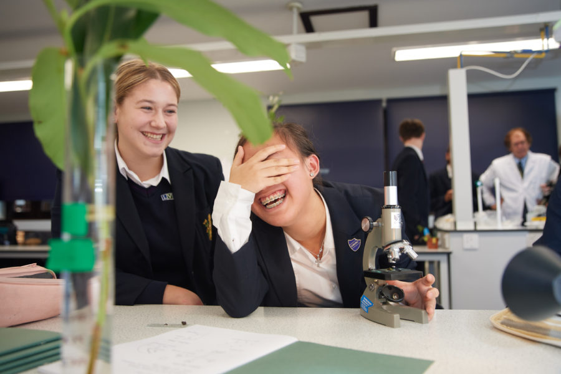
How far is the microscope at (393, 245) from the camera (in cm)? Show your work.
Edges: (384, 172), (403, 320)
Real span ≈ 37.7 cm
Span in the image = sqrt((403 - 384)^2 + (320 - 172)^2) = 149 px
Focal length ≈ 440 px
Depth = focal length * real span / span in the image = 440 * 37.7 / 149 = 111.3 cm
